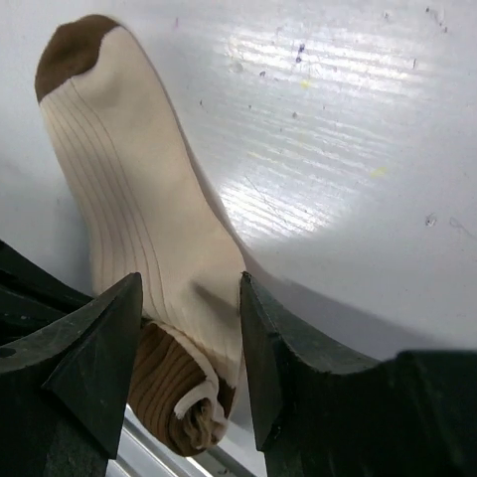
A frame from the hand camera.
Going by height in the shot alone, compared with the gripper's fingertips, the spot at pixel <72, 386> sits lower.
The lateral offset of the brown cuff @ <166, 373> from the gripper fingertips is 0.4 inches left.
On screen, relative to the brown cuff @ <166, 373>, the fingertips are higher.
